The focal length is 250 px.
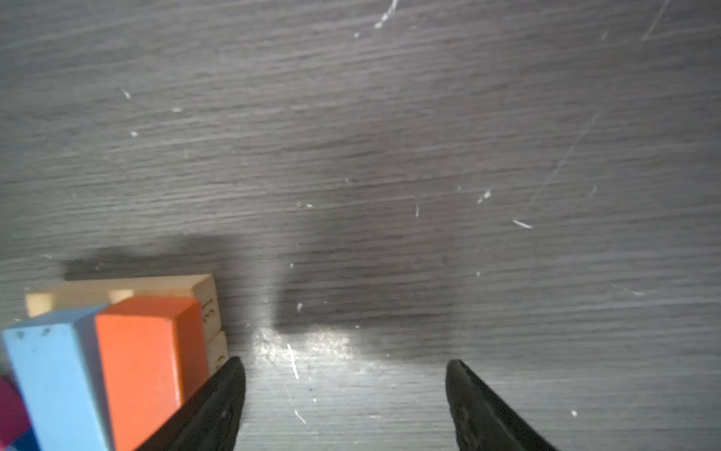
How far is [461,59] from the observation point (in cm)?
9.0

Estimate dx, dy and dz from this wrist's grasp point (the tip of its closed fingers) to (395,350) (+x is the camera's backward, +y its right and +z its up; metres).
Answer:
(-0.015, 0.022, 0.000)

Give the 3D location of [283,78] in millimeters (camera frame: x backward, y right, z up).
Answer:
(-97, -25, 53)

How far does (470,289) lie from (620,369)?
0.218 feet

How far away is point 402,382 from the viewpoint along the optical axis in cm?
11.1

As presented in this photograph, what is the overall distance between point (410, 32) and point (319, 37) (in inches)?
1.31

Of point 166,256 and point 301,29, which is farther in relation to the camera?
point 166,256

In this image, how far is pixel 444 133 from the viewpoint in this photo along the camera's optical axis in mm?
94

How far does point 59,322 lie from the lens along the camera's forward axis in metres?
0.092

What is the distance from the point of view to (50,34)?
10.4cm

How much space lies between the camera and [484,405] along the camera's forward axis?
0.221 feet

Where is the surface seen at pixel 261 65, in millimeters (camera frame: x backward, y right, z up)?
(-97, -33, 58)

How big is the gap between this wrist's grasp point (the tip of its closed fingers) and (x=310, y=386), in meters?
0.033

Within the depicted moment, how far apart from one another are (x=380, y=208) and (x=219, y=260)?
0.241 ft

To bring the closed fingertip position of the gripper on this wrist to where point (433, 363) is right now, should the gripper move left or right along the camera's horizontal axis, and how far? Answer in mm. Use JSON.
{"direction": "right", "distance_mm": 38}

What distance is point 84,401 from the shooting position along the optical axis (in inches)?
3.78

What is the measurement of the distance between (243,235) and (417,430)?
11.3 cm

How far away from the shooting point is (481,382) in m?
0.076

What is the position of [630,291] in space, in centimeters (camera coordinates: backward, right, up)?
(-9.6, 10.7, -2.3)

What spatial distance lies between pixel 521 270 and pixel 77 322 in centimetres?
16.8

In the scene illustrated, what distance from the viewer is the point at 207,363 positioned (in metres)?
0.103

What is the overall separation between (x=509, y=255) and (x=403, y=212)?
4.4 centimetres

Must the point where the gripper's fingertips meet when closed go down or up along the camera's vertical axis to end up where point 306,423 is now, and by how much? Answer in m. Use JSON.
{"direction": "down", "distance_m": 0.037}

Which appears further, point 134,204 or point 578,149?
point 134,204

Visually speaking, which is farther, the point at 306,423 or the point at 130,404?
the point at 306,423
